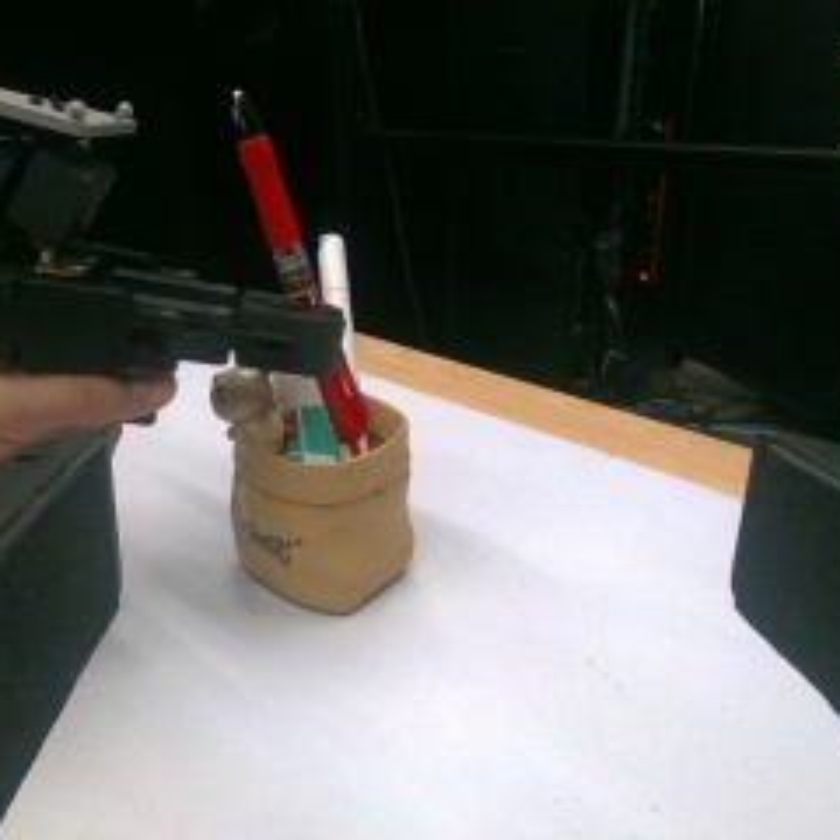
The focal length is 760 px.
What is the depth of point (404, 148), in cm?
142.2
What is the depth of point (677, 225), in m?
2.02
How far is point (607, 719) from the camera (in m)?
0.28
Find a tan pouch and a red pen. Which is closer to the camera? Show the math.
Tan pouch: pixel (320, 516), depth ≈ 31.0 cm
Red pen: pixel (257, 155), depth ≈ 27.0 cm
Comparison: 27.0 < 31.0
Answer: red pen
